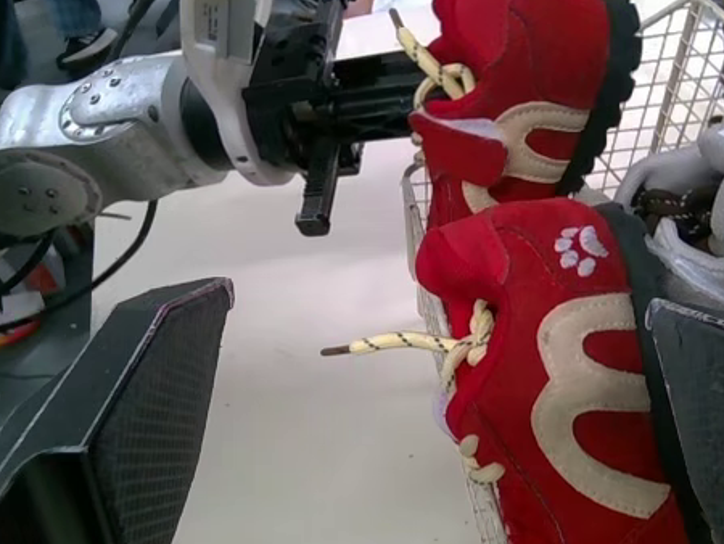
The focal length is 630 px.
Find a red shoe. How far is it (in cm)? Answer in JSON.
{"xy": [552, 406], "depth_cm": 18.2}
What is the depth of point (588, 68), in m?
0.21
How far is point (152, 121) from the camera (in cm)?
26.8
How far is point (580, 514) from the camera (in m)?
0.18
